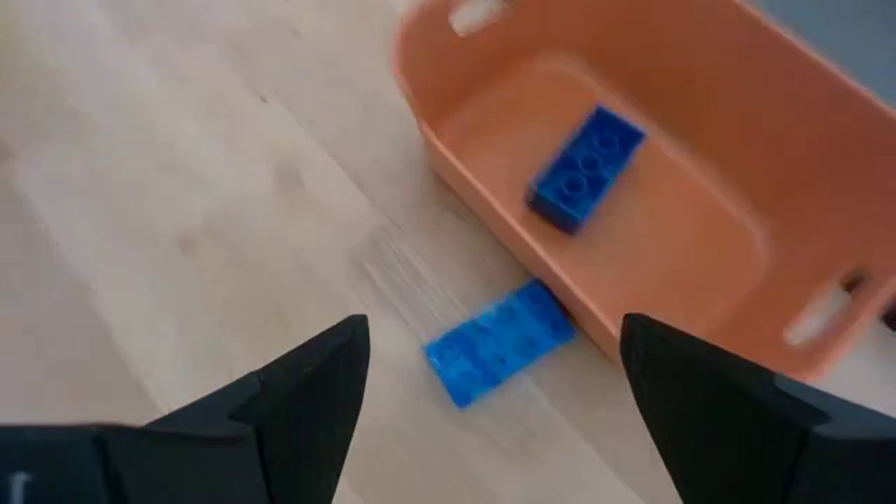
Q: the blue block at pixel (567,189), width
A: 28 mm.
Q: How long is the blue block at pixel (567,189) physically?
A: 65 mm.
